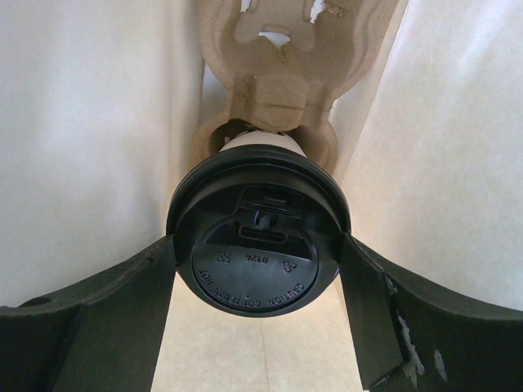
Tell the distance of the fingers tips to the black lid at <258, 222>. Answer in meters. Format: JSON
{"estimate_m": 0.020}
